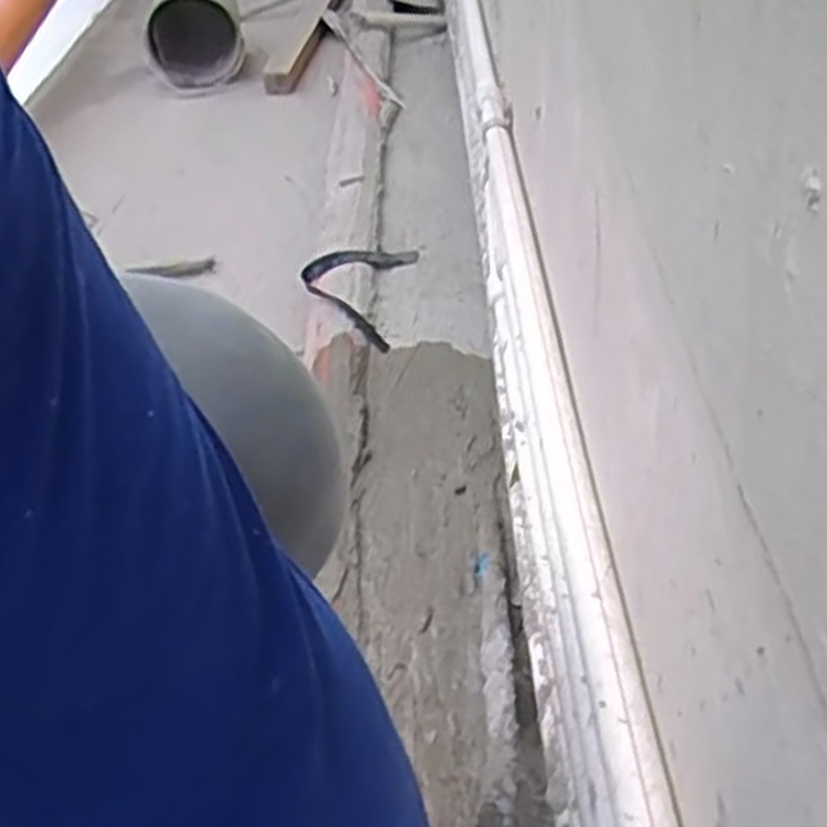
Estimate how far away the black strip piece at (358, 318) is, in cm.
119.5
